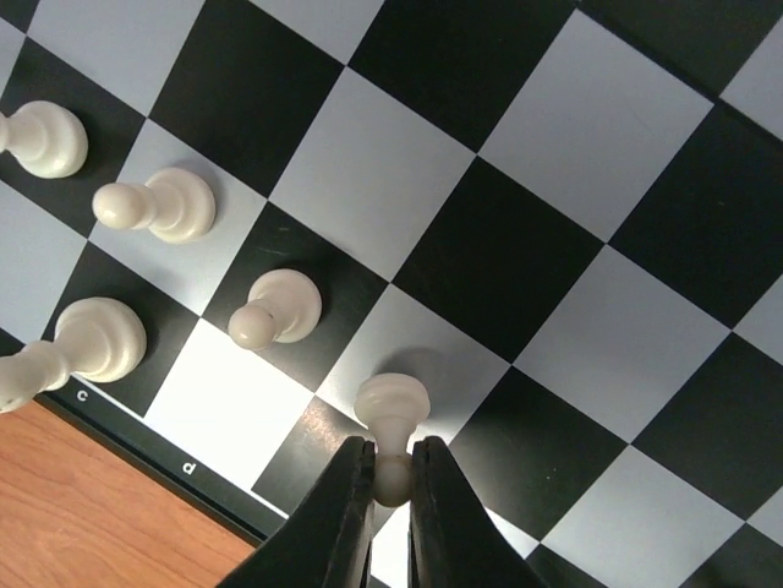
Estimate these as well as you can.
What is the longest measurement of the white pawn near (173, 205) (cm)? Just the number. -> 2.3
